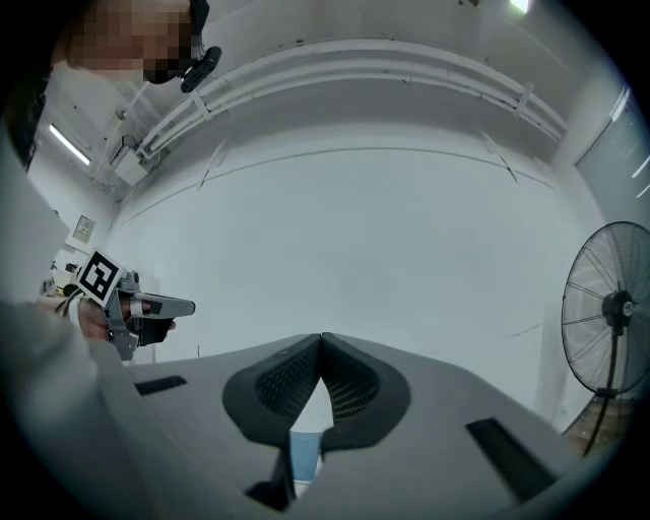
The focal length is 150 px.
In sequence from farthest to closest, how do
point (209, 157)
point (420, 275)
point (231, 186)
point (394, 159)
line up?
point (209, 157), point (231, 186), point (394, 159), point (420, 275)

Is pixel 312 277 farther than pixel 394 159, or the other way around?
pixel 394 159

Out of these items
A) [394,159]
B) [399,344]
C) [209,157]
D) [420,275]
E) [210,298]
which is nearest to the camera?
[399,344]

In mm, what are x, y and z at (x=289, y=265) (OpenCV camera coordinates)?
(-162, 36, 683)

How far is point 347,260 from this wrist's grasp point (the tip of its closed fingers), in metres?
0.55

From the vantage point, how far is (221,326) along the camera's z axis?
2.061ft

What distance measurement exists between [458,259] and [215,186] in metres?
1.72

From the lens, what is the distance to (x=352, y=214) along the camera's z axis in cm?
72.2

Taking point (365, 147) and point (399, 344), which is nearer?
point (399, 344)

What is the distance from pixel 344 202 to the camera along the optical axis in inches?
29.80

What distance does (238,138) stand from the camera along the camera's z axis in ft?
4.69

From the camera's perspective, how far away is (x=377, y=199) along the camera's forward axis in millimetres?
732

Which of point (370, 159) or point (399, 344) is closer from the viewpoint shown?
point (399, 344)

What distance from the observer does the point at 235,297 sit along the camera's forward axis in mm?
673

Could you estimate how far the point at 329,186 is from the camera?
2.678ft

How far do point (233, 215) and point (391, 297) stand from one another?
100.3 cm

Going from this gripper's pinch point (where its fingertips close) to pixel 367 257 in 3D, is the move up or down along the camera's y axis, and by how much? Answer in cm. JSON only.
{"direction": "up", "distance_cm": 5.4}

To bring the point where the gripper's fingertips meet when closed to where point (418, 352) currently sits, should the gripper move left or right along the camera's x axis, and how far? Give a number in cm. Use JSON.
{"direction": "right", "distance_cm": 35.6}

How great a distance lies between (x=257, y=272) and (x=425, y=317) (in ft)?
2.47

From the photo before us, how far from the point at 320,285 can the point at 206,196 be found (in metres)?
1.24

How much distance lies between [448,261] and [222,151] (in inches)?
89.61

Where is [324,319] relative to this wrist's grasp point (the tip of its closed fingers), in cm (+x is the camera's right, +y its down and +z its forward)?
(0.3, 18.8, 46.8)

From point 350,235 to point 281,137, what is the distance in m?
1.27

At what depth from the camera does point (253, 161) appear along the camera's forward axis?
1071mm

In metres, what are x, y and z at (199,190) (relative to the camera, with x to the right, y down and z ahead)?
(-1.170, -0.626, 1.118)

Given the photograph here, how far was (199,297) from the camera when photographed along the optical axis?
711mm

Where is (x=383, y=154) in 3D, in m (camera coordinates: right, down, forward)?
(0.375, -0.668, 0.850)
